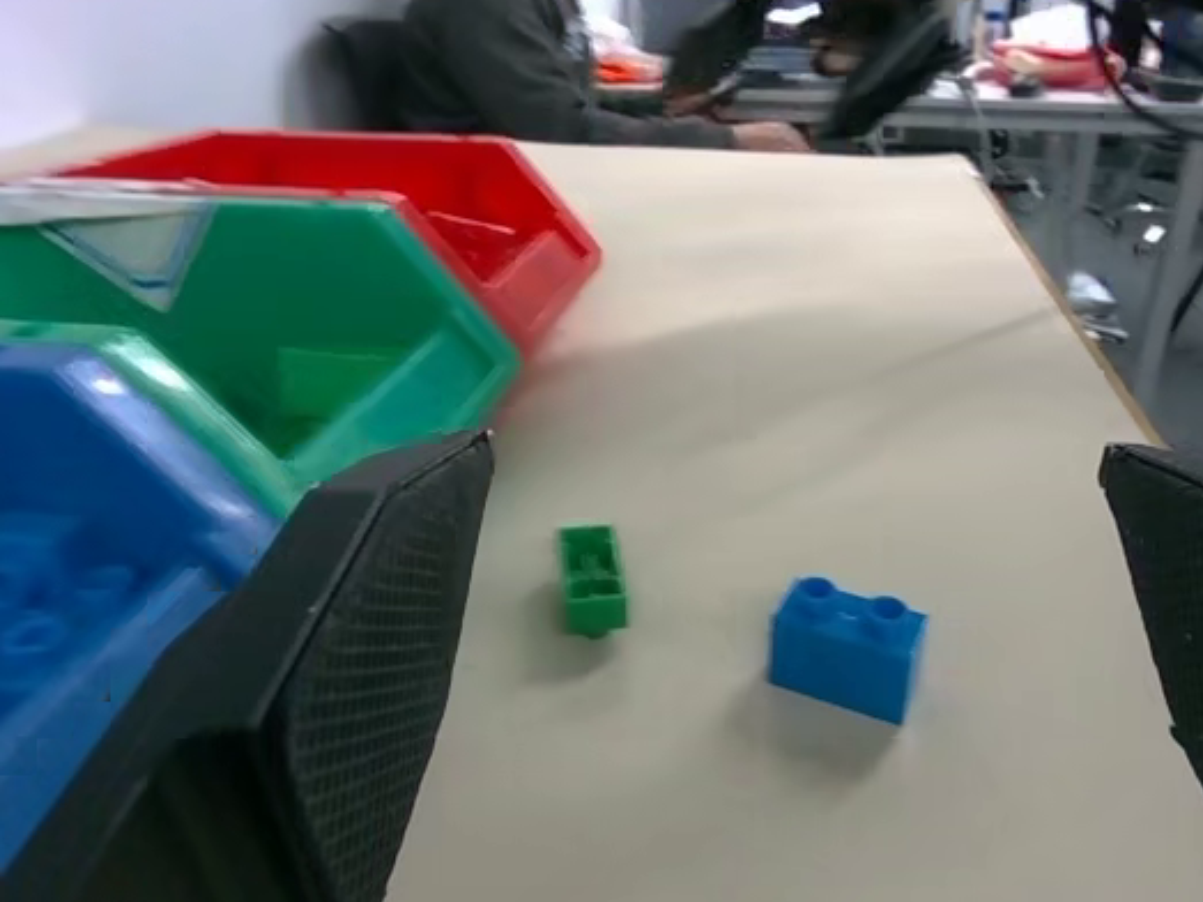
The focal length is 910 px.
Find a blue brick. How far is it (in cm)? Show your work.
Pixel: (845, 650)
Opposite edges: (770, 627), (917, 666)
Apparent span = √((917 - 770)² + (666 - 627)²) = 152 px
Actual span ≈ 3.3 cm
Distance = focal length · actual span / apparent span = 910 · 3.3 / 152 = 19.8 cm
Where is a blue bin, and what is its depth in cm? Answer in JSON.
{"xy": [120, 493], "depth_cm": 16.7}
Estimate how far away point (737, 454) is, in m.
0.305
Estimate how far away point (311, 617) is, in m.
0.061
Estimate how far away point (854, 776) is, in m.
0.186
